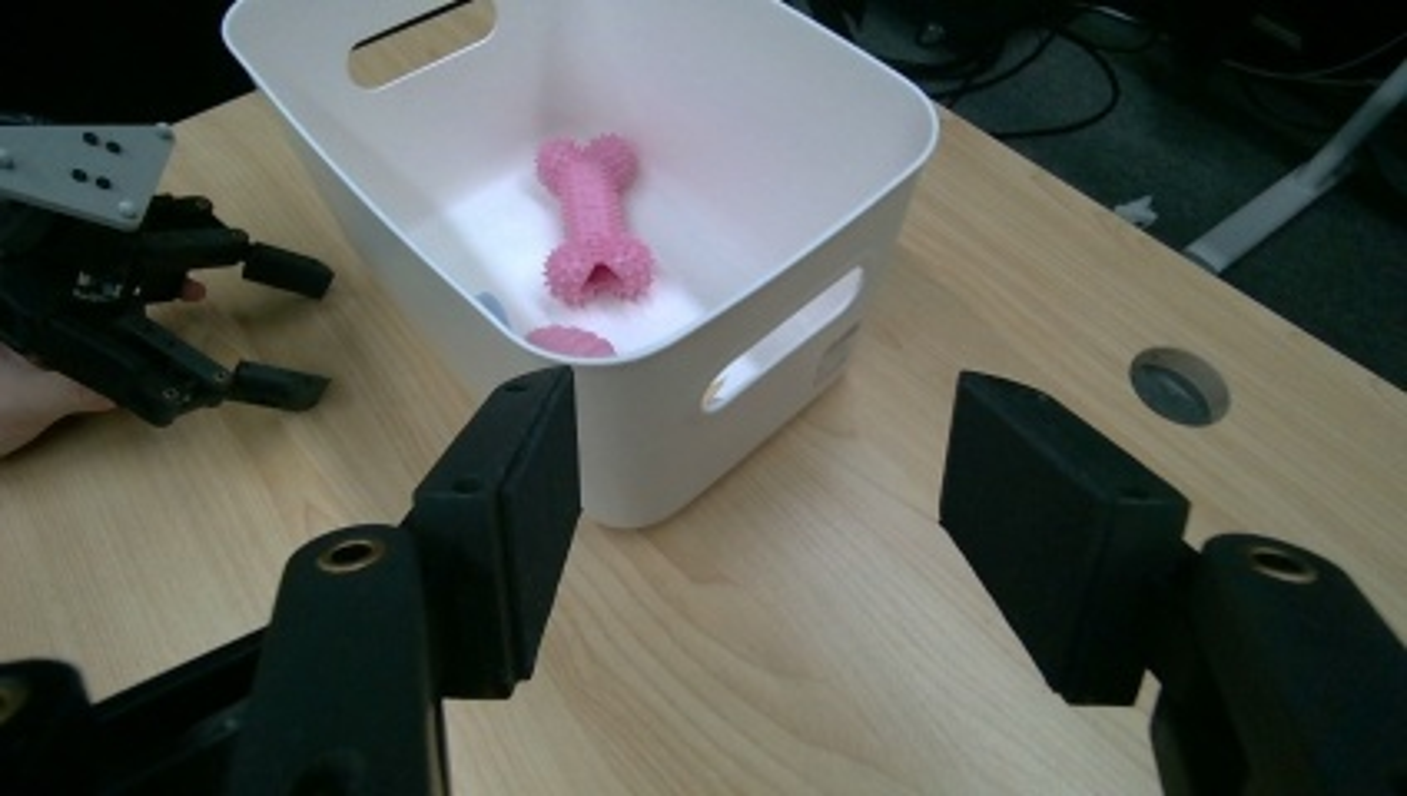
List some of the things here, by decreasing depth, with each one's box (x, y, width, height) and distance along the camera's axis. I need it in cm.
- pink bone toy: [538, 136, 116, 169], 37.4 cm
- white plastic bin: [226, 0, 713, 527], 34.1 cm

